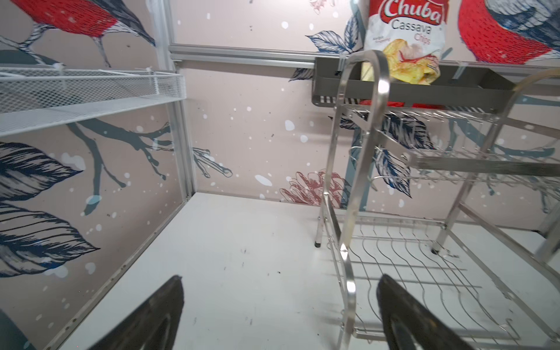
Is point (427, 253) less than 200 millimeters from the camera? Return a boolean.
false

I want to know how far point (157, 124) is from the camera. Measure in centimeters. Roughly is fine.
56 centimeters

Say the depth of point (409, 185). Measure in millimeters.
654 millimeters

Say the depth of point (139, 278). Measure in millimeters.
409 millimeters

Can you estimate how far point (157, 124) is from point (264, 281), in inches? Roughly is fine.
19 inches

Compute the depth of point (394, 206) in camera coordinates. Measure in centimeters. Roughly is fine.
68 centimeters

